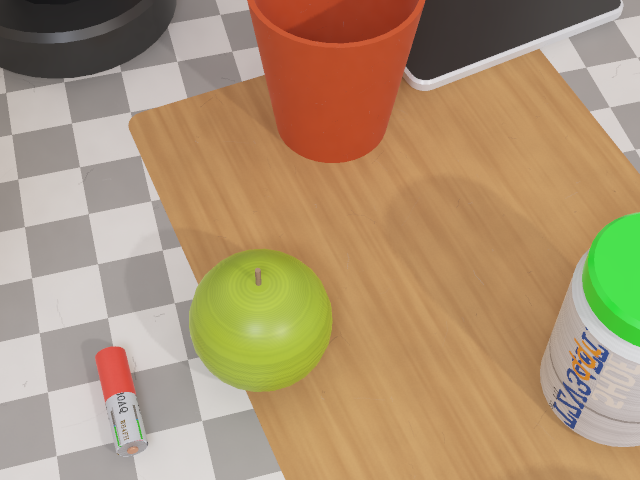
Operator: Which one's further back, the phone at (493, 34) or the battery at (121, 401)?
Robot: The phone sits farther back.
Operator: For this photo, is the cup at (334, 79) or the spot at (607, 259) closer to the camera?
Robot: It's the spot at (607, 259).
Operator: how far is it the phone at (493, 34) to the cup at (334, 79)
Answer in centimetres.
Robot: Looks like 16 cm.
